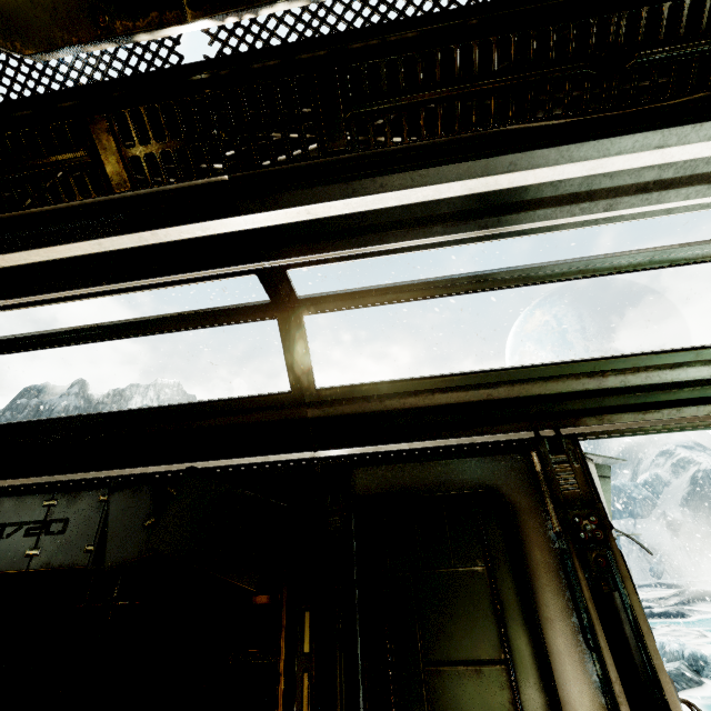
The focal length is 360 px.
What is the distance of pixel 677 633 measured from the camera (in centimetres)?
1405

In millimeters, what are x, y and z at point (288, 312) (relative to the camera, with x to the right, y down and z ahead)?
(-493, -314, 2607)

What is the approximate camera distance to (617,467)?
55469 millimetres

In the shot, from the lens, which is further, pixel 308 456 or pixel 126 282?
pixel 308 456

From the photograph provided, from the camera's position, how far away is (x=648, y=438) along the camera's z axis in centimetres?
5291

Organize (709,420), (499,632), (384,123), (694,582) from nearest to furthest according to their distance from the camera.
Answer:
(384,123), (499,632), (709,420), (694,582)

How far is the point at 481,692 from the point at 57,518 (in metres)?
3.43

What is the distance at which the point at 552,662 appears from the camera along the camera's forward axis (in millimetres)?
2111

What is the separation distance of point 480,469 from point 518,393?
639 millimetres

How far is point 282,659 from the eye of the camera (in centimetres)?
230

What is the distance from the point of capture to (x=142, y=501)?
9.63ft

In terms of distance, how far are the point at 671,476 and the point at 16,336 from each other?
60289mm

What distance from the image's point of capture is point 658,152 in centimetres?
173

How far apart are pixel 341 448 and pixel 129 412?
69.2 inches

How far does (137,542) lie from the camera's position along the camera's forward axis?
2.78 meters

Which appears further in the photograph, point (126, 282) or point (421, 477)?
point (421, 477)

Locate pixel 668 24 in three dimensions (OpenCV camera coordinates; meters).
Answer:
(1.32, -1.39, 1.50)

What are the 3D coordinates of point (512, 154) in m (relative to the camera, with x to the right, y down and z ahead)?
(0.75, -0.96, 1.70)

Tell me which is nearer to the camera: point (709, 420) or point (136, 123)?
point (136, 123)

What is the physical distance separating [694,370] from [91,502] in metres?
4.81

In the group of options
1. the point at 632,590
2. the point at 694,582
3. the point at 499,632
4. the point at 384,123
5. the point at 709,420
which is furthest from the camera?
the point at 694,582

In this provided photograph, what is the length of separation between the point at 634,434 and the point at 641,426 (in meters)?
0.11

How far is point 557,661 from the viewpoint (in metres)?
2.11
